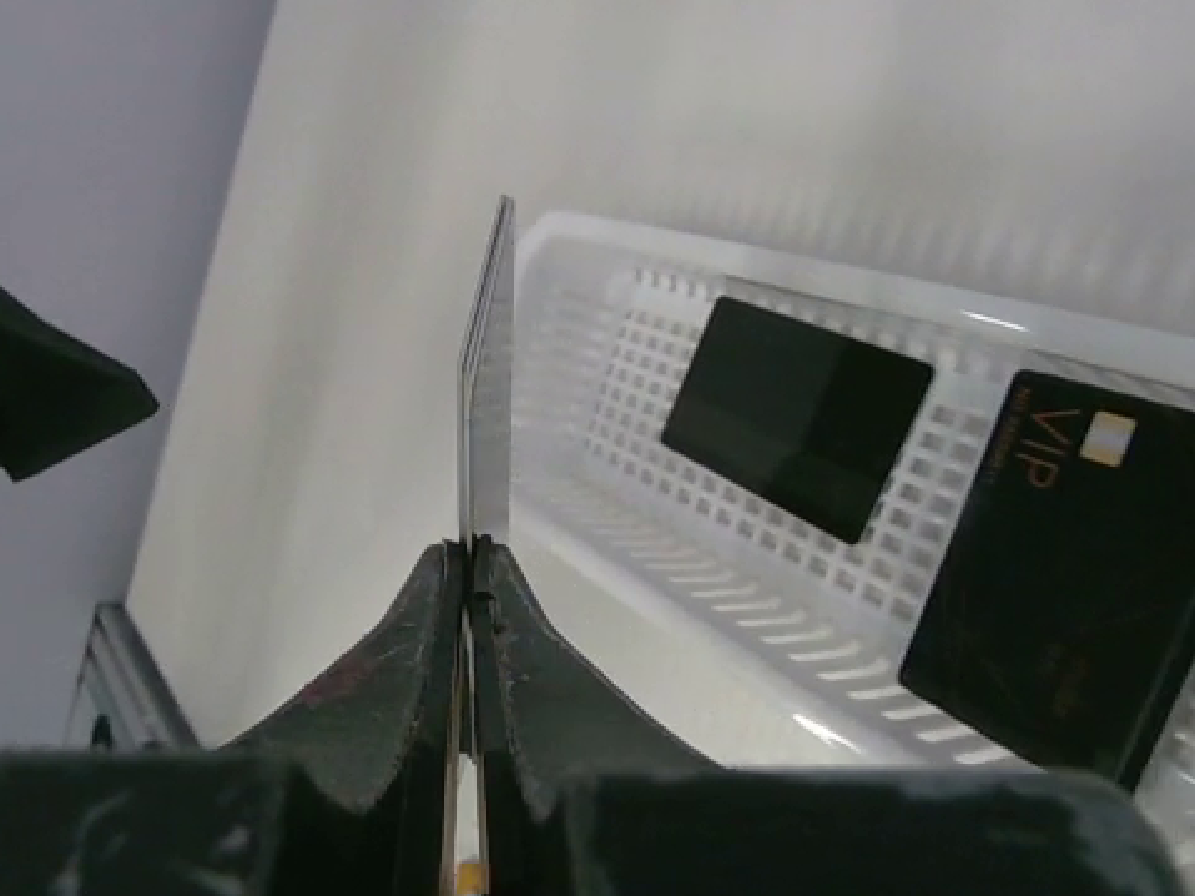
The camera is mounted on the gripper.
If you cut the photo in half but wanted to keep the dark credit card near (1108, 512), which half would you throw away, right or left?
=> left
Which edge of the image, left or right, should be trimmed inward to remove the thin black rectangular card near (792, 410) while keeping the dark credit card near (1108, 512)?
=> left
